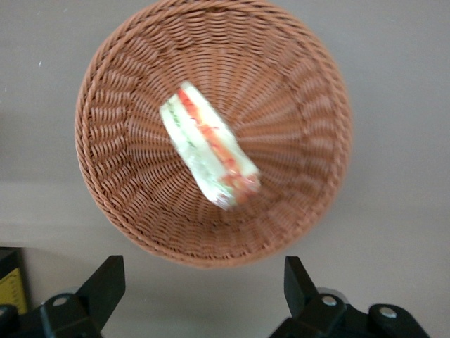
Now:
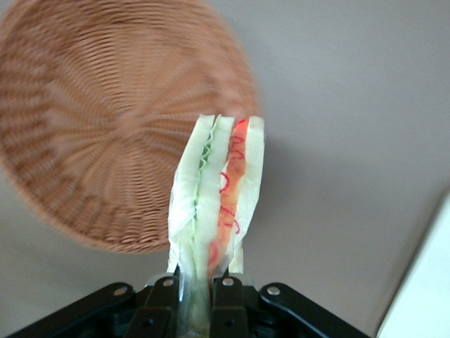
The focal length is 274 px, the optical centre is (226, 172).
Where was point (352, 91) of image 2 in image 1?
[416, 55]
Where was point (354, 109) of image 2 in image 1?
[420, 71]
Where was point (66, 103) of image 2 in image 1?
[145, 135]
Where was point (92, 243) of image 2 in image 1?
[208, 261]
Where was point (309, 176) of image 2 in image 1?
[390, 145]
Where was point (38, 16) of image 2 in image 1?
[116, 60]
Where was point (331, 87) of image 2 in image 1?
[395, 56]
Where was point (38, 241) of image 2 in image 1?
[138, 277]
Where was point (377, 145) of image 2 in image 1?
out of view
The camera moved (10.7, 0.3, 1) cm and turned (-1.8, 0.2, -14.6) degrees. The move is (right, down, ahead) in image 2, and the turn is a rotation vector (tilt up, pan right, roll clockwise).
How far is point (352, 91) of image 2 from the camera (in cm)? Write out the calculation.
Same point in image 1: (416, 55)
Lens distortion: small
Without the rotation = (416, 55) rotated by (1.8, -0.2, 14.6) degrees = (441, 97)
Parallax in x = 441 - 352 = 89 px
Pixels from centre = 441 - 226 = 215 px
Depth = (focal length · move right - pixels from centre · move ahead) / parallax = (274 · 10.7 - 215 · 1) / 89 = (2931.8 - 215) / 89 = 2716.8 / 89 = 30.5 cm
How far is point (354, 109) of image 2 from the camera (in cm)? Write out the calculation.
Same point in image 1: (420, 71)
Lens distortion: small
Without the rotation = (420, 71) rotated by (1.8, -0.2, 14.6) degrees = (441, 114)
Parallax in x = 441 - 354 = 87 px
Pixels from centre = 441 - 226 = 215 px
Depth = (focal length · move right - pixels from centre · move ahead) / parallax = (274 · 10.7 - 215 · 1) / 87 = (2931.8 - 215) / 87 = 2716.8 / 87 = 31.2 cm
